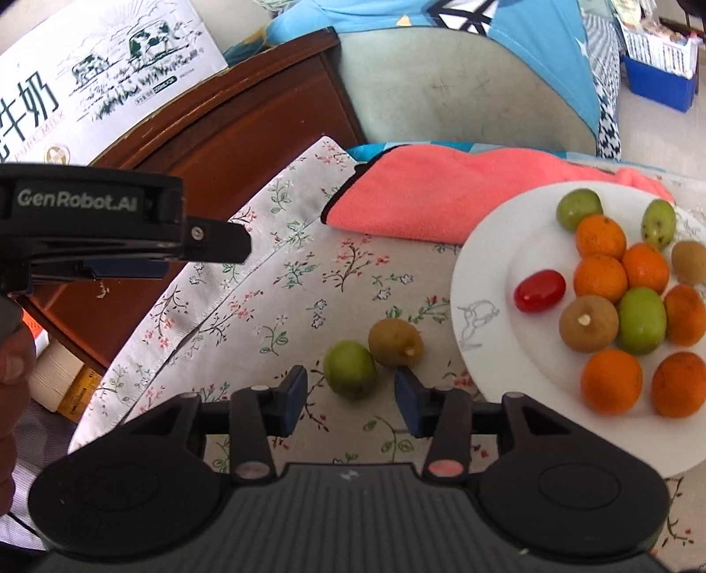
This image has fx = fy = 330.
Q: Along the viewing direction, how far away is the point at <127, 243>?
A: 7.7 centimeters
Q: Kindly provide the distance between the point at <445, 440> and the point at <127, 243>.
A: 9.7 centimeters
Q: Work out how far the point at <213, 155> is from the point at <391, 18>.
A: 25.1 centimeters
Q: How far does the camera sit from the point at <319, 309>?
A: 23.2 centimeters
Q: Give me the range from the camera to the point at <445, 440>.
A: 6.7 centimeters
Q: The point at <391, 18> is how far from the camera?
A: 26.5 centimeters
